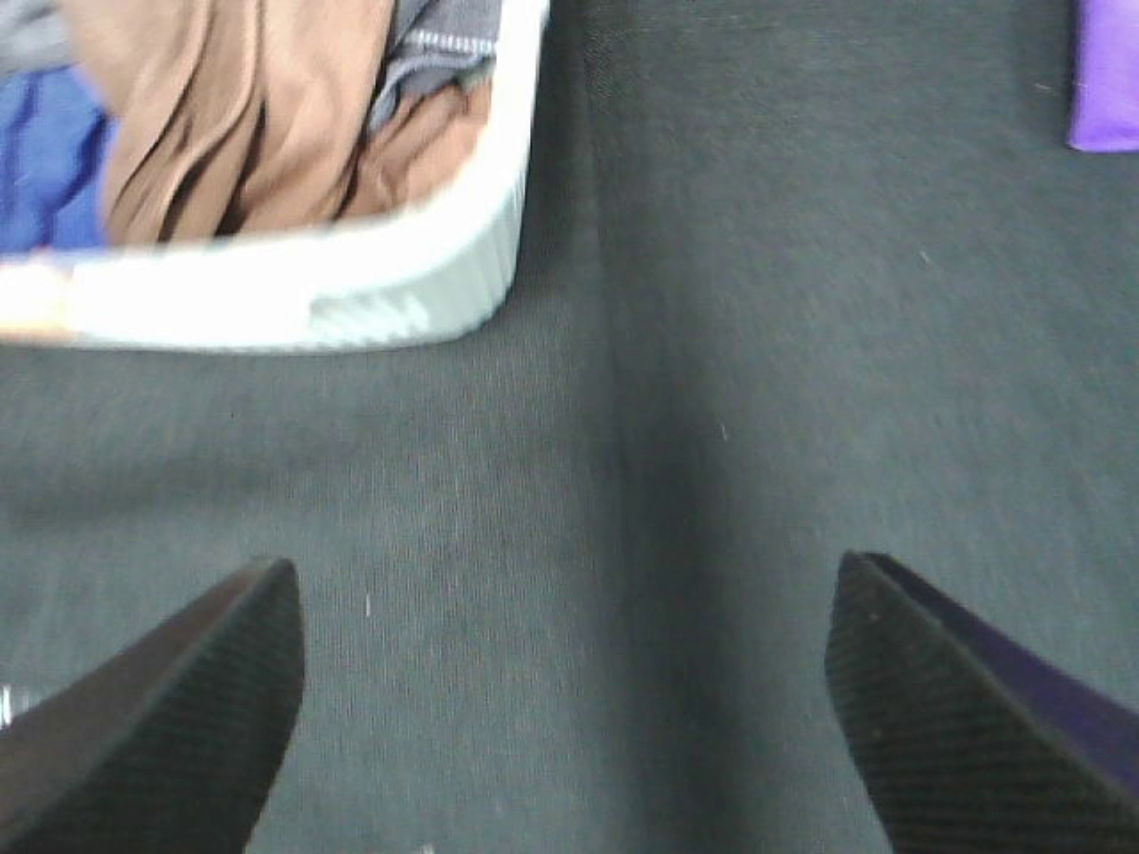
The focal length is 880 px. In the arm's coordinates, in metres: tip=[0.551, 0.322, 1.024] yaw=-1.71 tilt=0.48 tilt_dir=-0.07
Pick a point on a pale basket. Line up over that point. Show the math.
Pale basket: pixel (411, 267)
Going straight down, the gripper lands at: (573, 529)
Gap right in the picture ≈ -0.048 m
Gap up in the picture ≈ 0.082 m
Picture right, in the arm's axes = (cos(yaw), sin(yaw)) = (cos(-1.71), sin(-1.71)) = (-0.139, -0.990)
Picture up, in the arm's axes = (-sin(yaw), cos(yaw)) = (0.990, -0.139)
Move = gap right × picture right + gap up × picture up = -0.048 × (-0.139, -0.990) + 0.082 × (0.990, -0.139) = (0.088, 0.036) m
New position = tip + move = (0.551, 0.322) + (0.088, 0.036) = (0.639, 0.358) m
Length of the move = √(0.088² + 0.036²) = 0.095 m
Lined up to begin with (within 0.02 m)? 0.095 ≥ 0.02, so no
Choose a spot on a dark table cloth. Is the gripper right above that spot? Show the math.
Dark table cloth: pixel (712, 356)
Going straight down, the gripper lands at: (573, 529)
Gap right in the picture ≈ 0.065 m
Gap up in the picture ≈ 0.082 m
Picture right, in the arm's axes = (cos(yaw), sin(yaw)) = (cos(-1.71), sin(-1.71)) = (-0.139, -0.990)
Picture up, in the arm's axes = (-sin(yaw), cos(yaw)) = (0.990, -0.139)
Move = gap right × picture right + gap up × picture up = 0.065 × (-0.139, -0.990) + 0.082 × (0.990, -0.139) = (0.072, -0.076) m
New position = tip + move = (0.551, 0.322) + (0.072, -0.076) = (0.623, 0.246) m
Length of the move = √(0.072² + (-0.076)²) = 0.105 m
Lined up (within 0.02 m)? 0.105 ≥ 0.02, so no
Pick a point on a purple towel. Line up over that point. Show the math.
Purple towel: pixel (1107, 80)
Going straight down, the gripper lands at: (573, 529)
Gap right in the picture ≈ 0.244 m
Gap up in the picture ≈ 0.211 m
Picture right, in the arm's axes = (cos(yaw), sin(yaw)) = (cos(-1.71), sin(-1.71)) = (-0.139, -0.990)
Picture up, in the arm's axes = (-sin(yaw), cos(yaw)) = (0.990, -0.139)
Move = gap right × picture right + gap up × picture up = 0.244 × (-0.139, -0.990) + 0.211 × (0.990, -0.139) = (0.175, -0.271) m
New position = tip + move = (0.551, 0.322) + (0.175, -0.271) = (0.726, 0.051) m
Length of the move = √(0.175² + (-0.271)²) = 0.323 m
Lined up to begin with (within 0.02 m)? 0.323 ≥ 0.02, so no
